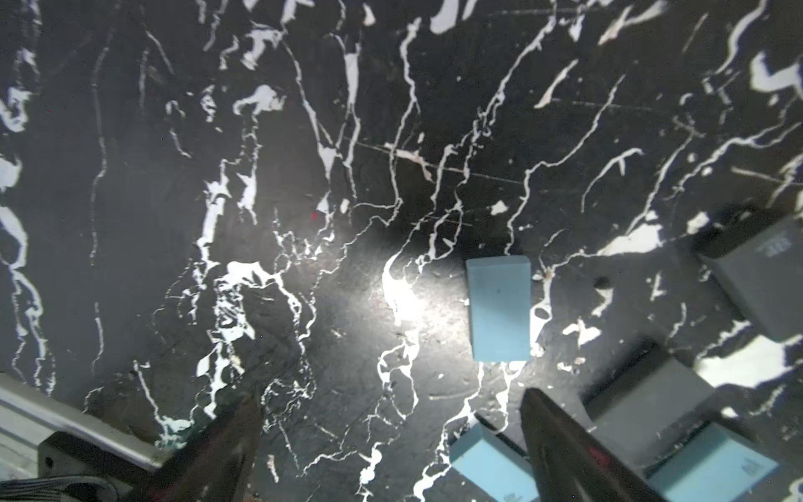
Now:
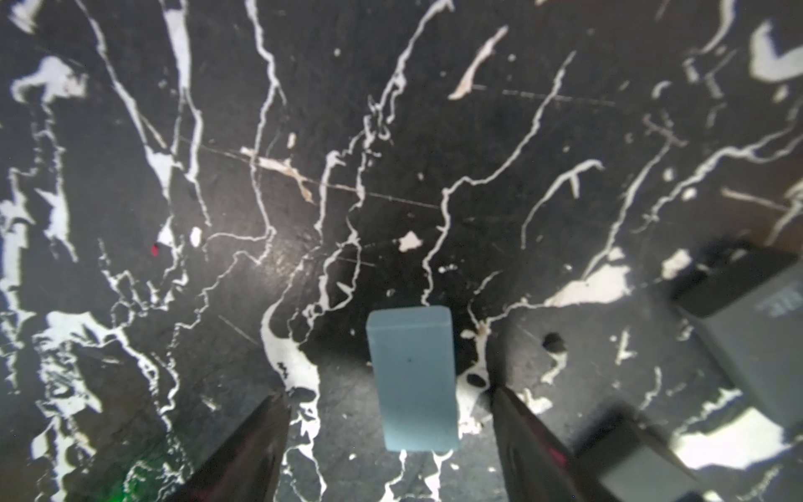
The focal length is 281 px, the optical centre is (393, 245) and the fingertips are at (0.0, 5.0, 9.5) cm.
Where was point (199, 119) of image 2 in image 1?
[358, 124]
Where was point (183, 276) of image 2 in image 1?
[331, 234]
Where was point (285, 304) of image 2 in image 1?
[403, 255]
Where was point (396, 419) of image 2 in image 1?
[484, 336]
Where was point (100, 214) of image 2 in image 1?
[278, 190]
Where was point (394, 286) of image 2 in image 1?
[484, 241]
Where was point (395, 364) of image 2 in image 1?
[488, 294]
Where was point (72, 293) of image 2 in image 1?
[248, 248]
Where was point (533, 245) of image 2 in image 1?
[590, 210]
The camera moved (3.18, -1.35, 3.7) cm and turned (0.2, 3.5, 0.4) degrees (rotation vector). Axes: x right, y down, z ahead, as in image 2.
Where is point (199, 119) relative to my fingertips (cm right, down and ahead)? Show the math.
Match in image 1: (358, 124)
Lens distortion: small
Corrected for the turn = (358, 124) rotated by (-0.2, -3.5, -0.4) degrees = (340, 124)
Disparity in x = 340 - 199 = 141 px
Pixels from centre = 340 - 393 = -53 px
Depth = (focal length * move right - pixels from centre * move ahead) / disparity = (281 * 3.18 - (-53) * 3.7) / 141 = (893.58 - (-196.1)) / 141 = 1089.68 / 141 = 7.7 cm
Right of the camera ~ -5.3 cm
Down from the camera ~ -3.2 cm
From the fingertips = (right, down, depth) - fingertips = (-5.3, -3.2, 7.7) - (0.0, 5.0, 9.5) = (-5.3, -8.2, -1.8) cm
Between the fingers? no
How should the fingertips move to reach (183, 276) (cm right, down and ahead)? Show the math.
Match in image 1: (331, 234)
Lens distortion: small
Corrected for the turn = (331, 234) rotated by (-0.2, -3.5, -0.4) degrees = (313, 235)
Disparity in x = 313 - 183 = 130 px
Pixels from centre = 313 - 393 = -80 px
Depth = (focal length * move right - pixels from centre * move ahead) / disparity = (281 * 3.18 - (-80) * 3.7) / 130 = (893.58 - (-296)) / 130 = 1189.58 / 130 = 9.2 cm
Right of the camera = (x - centre x) * depth / focal length = (183 - 393) * 9.2 / 281 = -6.9 cm
Down from the camera = (y - centre y) * depth / focal length = (276 - 245) * 9.2 / 281 = 1.0 cm
From the fingertips = (right, down, depth) - fingertips = (-6.9, 1.0, 9.2) - (0.0, 5.0, 9.5) = (-6.9, -4.0, -0.3) cm
Between the fingers? no
